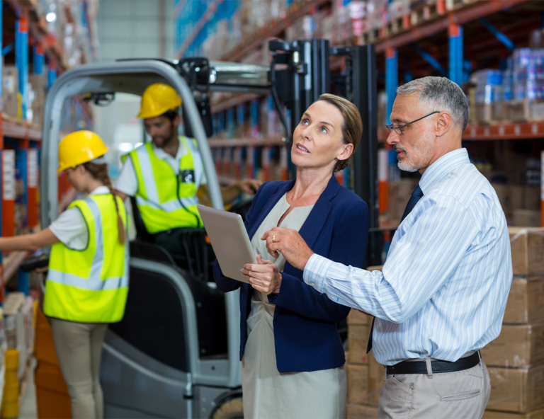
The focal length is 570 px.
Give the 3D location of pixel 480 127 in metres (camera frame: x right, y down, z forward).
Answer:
(1.85, -0.73, 5.10)

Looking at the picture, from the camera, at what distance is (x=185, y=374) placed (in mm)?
3457

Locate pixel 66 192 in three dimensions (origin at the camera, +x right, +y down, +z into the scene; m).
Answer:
(-3.98, -0.34, 11.16)

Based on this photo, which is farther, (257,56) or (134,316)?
(257,56)

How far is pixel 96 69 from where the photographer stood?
355 centimetres

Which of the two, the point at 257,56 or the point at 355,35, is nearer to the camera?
the point at 355,35

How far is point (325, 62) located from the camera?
135 inches

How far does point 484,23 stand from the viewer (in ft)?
18.4

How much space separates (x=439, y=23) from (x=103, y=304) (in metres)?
4.17

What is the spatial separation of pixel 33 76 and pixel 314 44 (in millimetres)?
4305

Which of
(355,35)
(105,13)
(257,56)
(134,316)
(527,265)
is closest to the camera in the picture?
(527,265)

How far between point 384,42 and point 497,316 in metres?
5.37

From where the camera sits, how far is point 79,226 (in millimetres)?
3123

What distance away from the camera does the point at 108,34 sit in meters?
29.3

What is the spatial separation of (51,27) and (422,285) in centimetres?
654

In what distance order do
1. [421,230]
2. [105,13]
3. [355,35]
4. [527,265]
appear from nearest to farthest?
[421,230]
[527,265]
[355,35]
[105,13]

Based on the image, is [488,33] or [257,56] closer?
[488,33]

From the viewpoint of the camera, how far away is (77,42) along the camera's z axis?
1076 centimetres

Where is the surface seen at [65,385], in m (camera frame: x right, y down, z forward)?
(-1.32, 1.12, 3.67)

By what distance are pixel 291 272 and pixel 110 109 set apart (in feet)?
88.0

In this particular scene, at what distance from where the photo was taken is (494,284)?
1.72 m

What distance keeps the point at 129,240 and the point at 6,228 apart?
171 centimetres

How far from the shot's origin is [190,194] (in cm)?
380
